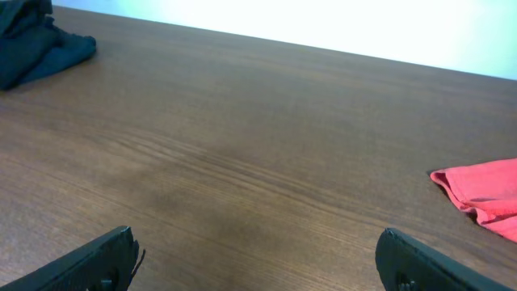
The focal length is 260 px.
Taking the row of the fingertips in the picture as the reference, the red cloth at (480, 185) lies above it.
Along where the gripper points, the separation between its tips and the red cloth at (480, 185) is 0.179 m.
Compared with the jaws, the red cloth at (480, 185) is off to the right.
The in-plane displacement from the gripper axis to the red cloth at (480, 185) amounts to 0.253 m to the right and 0.093 m down.
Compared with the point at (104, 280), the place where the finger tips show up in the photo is higher.
